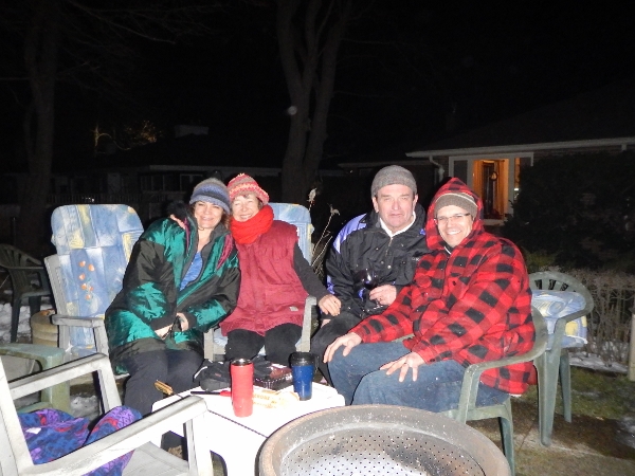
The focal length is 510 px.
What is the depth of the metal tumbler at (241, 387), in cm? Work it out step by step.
Endpoints: (241, 358), (241, 417)
Real span ≈ 19.6 cm
Span in the image = 417 - 358 = 59 px
Distance from the camera = focal length * real span / span in the image = 510 * 19.6 / 59 = 169.4 cm
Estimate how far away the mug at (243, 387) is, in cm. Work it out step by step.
Endpoints: (241, 358), (241, 417)
Real span ≈ 19.6 cm
Span in the image = 417 - 358 = 59 px
Distance from the camera = focal length * real span / span in the image = 510 * 19.6 / 59 = 169.4 cm
